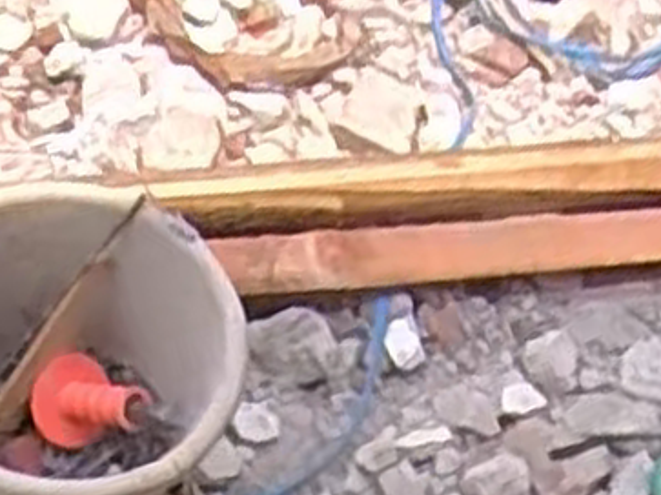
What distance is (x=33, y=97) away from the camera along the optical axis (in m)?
1.417

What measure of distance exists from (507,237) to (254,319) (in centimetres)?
24.2

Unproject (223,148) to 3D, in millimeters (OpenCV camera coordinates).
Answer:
(-107, -99, 1379)

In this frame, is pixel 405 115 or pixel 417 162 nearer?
pixel 417 162

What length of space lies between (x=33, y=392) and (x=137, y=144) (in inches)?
13.45

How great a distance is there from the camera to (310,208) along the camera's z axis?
4.183 ft

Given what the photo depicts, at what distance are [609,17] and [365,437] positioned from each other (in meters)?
0.586

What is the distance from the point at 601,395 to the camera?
1247mm

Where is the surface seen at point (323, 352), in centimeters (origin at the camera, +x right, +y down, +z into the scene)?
(-0.7, 9.4, 124.5)

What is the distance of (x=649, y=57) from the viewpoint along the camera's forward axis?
1.516 meters

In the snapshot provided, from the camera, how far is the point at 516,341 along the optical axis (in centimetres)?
128.3

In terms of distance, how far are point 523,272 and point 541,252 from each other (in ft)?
0.081

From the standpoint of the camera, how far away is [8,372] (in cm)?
112.9

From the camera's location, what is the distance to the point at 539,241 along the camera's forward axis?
129.0cm

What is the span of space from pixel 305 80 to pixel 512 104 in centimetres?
21.5

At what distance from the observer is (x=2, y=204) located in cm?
108.0

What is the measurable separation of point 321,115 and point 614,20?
34.2cm

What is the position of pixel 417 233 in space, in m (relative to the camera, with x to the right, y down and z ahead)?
(0.078, -0.012, 1.278)

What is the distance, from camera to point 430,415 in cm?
123.3

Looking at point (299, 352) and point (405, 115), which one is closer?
point (299, 352)
